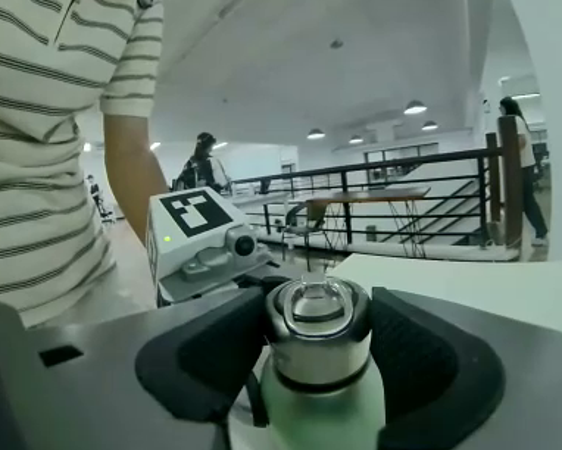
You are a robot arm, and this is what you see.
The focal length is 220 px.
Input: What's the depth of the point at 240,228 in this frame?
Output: 7.8 in
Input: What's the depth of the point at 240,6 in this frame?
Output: 73.3 in
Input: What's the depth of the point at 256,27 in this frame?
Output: 88.4 in
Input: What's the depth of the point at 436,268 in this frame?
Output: 13.8 in
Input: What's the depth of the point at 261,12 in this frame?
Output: 77.9 in
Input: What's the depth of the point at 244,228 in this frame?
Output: 7.9 in
